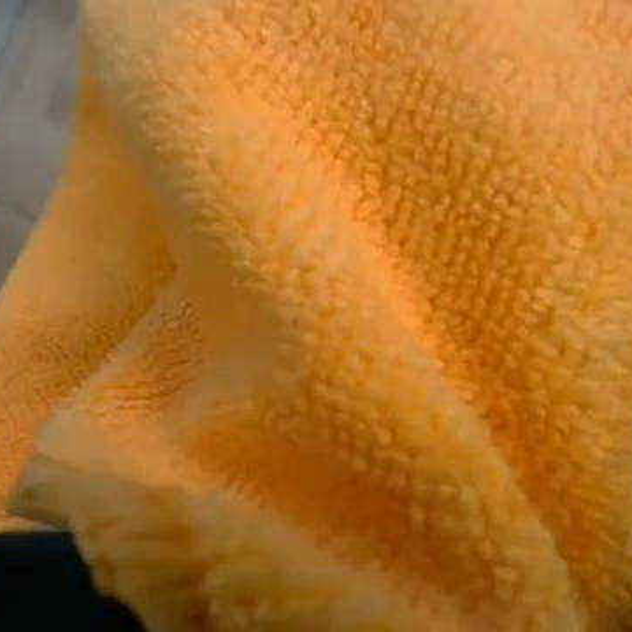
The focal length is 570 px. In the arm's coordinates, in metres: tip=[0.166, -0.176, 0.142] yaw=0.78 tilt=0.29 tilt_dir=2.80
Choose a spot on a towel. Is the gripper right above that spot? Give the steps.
Towel: pixel (406, 301)
Spot straight below the gripper: (436, 413)
Offset right in the picture ≈ -0.002 m
Offset up in the picture ≈ 0.025 m
Picture right, in the arm's axes = (cos(yaw), sin(yaw)) = (cos(0.78), sin(0.78)) = (0.711, 0.703)
Picture up, in the arm's axes = (-sin(yaw), cos(yaw)) = (-0.703, 0.711)
Move = offset right * picture right + offset up * picture up = -0.002 * (0.711, 0.703) + 0.025 * (-0.703, 0.711) = (-0.019, 0.016) m
Goal = tip + move = (0.166, -0.176) + (-0.019, 0.016) = (0.147, -0.160) m
Distance to move = sqrt((-0.019)^2 + 0.016^2) = 0.025 m
Lined up (within 0.02 m)? 0.025 >= 0.02, so no
